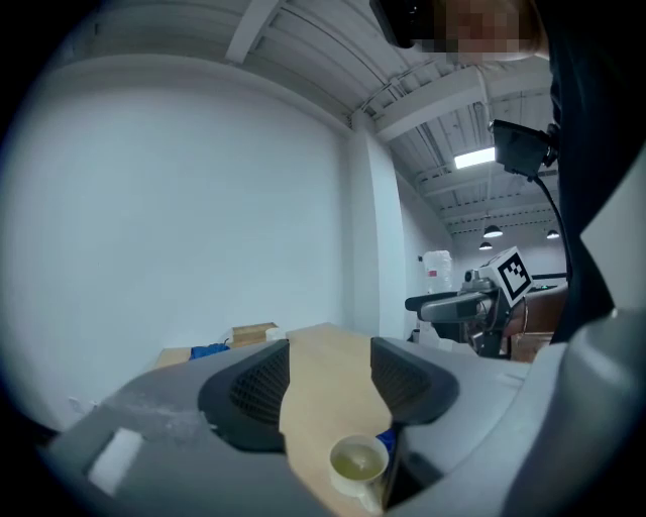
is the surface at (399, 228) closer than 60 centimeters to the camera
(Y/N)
N.
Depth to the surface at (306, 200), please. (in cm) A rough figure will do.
106
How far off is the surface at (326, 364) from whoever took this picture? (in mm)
521
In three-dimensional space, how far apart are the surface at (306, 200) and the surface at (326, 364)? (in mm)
1002
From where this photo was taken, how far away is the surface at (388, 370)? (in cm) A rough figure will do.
8
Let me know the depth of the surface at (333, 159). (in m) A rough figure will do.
1.28
